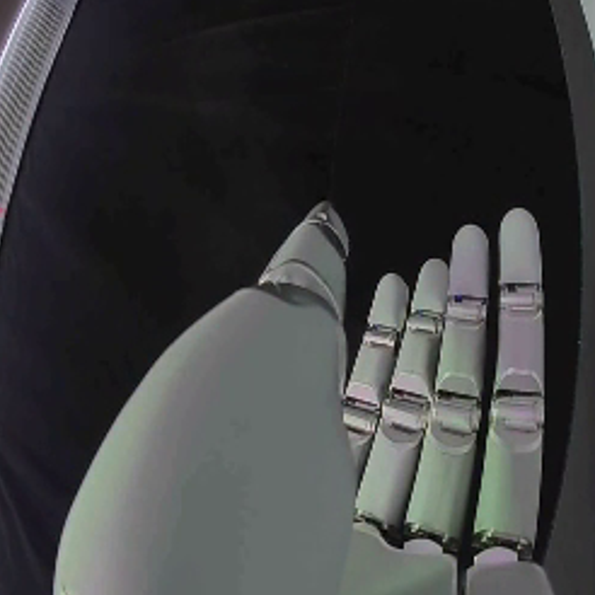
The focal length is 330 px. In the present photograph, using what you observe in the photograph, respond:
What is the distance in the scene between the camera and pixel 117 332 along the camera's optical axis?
65.2 cm

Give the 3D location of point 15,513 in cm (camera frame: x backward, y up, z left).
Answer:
(-65.0, -48.9, 81.9)

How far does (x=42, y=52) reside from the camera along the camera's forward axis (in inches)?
33.95

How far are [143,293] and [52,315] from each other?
32.4 cm

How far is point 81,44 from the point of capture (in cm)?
89.3

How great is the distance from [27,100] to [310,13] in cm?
99.3

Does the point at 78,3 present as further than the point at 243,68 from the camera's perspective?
Yes

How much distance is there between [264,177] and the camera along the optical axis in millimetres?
631

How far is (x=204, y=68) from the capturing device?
2.362 ft

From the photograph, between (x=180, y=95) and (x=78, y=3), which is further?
(x=78, y=3)

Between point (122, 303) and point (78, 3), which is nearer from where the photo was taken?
point (122, 303)

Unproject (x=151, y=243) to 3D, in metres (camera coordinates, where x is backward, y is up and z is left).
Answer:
(-0.668, 0.098, 0.314)

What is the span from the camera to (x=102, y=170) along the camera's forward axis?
74.5 cm

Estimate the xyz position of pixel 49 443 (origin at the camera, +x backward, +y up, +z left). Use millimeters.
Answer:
(-655, -287, 629)

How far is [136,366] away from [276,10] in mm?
741

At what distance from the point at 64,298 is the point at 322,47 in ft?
2.573

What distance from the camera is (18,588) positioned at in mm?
605

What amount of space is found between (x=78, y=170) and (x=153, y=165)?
28.3cm

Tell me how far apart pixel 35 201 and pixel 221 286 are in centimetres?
72.8

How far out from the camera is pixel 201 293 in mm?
619

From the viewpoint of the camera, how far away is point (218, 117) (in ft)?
2.240
